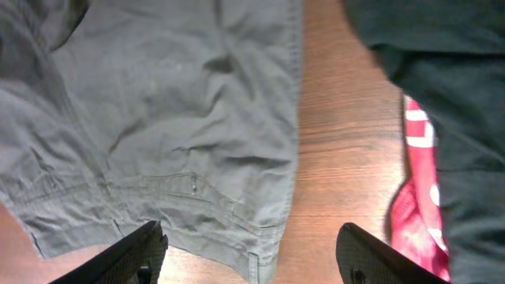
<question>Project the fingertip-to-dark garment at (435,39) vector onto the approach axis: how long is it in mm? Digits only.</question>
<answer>117</answer>
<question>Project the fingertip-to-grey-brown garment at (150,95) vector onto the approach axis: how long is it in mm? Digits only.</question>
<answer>205</answer>
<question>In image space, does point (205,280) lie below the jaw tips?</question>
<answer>yes</answer>
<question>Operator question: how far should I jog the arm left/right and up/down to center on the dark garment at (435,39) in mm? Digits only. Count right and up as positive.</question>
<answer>[128, 62]</answer>
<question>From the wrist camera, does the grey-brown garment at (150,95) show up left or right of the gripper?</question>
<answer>left</answer>
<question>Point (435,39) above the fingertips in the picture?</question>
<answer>yes</answer>
